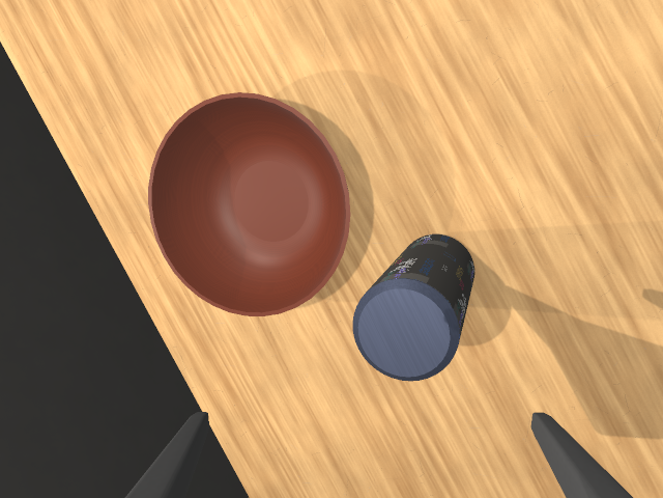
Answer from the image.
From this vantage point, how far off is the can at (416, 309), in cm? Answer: Looks like 24.9 cm.
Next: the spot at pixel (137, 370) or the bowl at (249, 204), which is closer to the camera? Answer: The bowl at (249, 204), by the look of it.
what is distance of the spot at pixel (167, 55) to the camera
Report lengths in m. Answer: The camera is 0.412 m from the spot at pixel (167, 55).
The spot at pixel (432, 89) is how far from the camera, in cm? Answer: Approximately 35.5 cm.
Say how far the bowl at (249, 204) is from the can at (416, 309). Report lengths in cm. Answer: Roughly 20.4 cm.
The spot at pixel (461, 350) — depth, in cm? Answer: The camera is 38.4 cm from the spot at pixel (461, 350).
